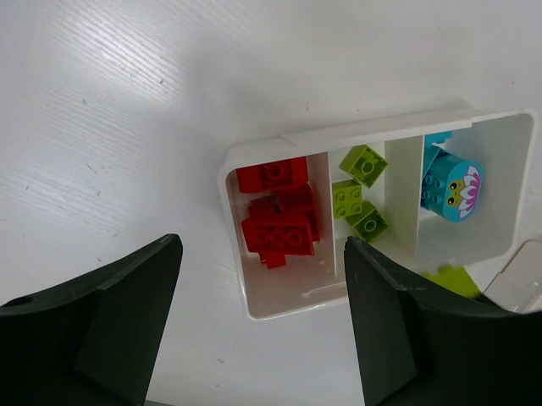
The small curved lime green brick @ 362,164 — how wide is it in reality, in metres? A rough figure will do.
0.04 m
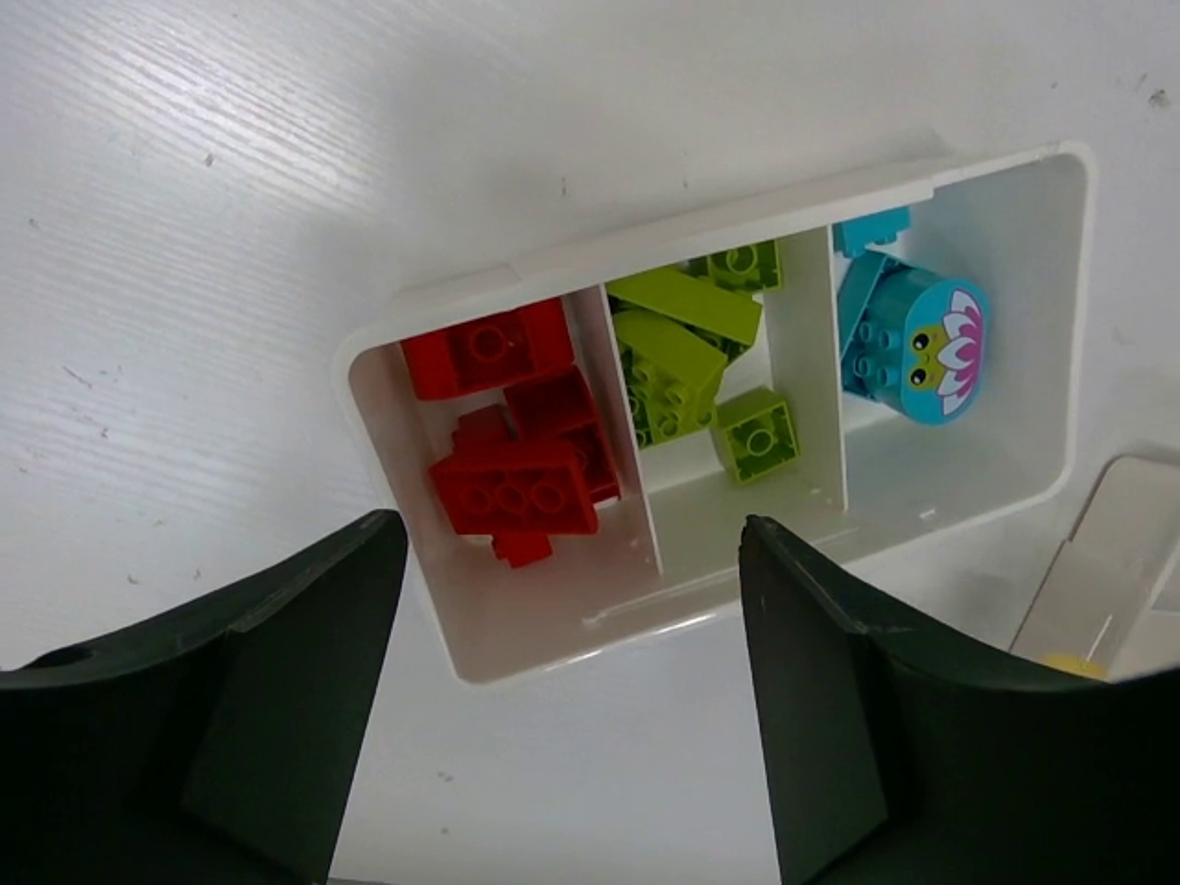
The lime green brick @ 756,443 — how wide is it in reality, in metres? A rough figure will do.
0.04 m
